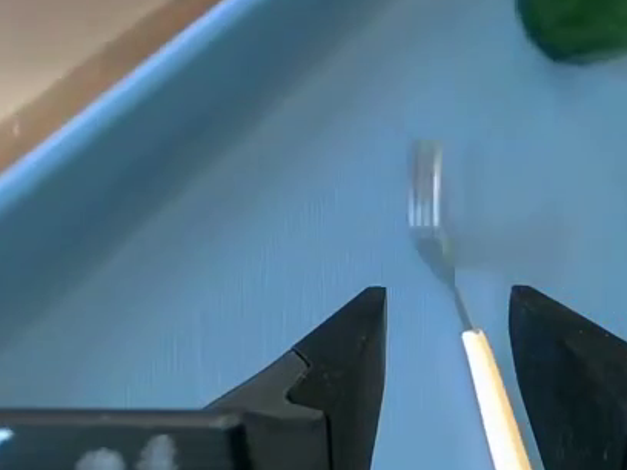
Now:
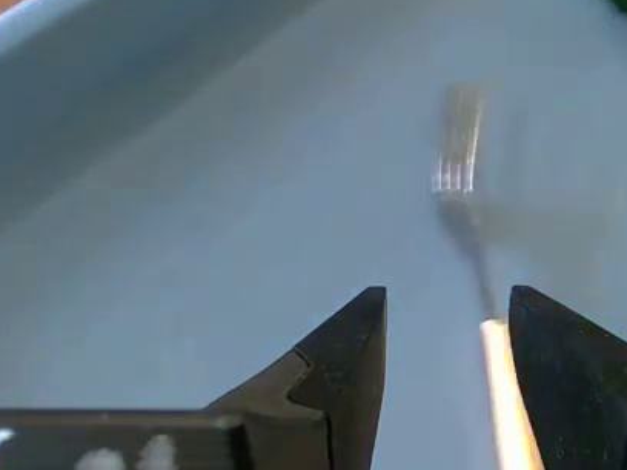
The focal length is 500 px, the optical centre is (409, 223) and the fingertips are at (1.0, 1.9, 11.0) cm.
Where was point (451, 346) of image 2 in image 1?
[435, 356]
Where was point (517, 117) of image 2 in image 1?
[473, 158]
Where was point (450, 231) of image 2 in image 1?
[425, 260]
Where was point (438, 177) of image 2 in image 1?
[413, 213]
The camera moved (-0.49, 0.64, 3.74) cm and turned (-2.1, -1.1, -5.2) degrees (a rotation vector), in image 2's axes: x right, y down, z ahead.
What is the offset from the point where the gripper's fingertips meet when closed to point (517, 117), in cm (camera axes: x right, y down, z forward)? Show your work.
Match in image 1: (473, 158)
Lens distortion: small
Without the rotation = (473, 158) rotated by (2.1, 1.1, 5.2) degrees = (490, 146)
Parallax in y = 146 − 117 = 29 px
Pixels from centre = 146 − 223 = -77 px
Depth = (focal length × move down − pixels from centre × move ahead) ÷ parallax = (500 × 0.64 − (-77) × 3.74) ÷ 29 = (320 − (-287.98)) ÷ 29 = 607.98 ÷ 29 = 21.0 cm
Right of the camera = (x − centre x) × depth ÷ focal length = (517 − 409) × 21.0 ÷ 500 = 4.5 cm
Down from the camera = (y − centre y) × depth ÷ focal length = (117 − 223) × 21.0 ÷ 500 = -4.5 cm
Offset = (right, down, depth) − fingertips = (4.5, -4.5, 21.0) − (1.0, 1.9, 11.0) = (3.5, -6.4, 10.0) cm
Between the fingers? no
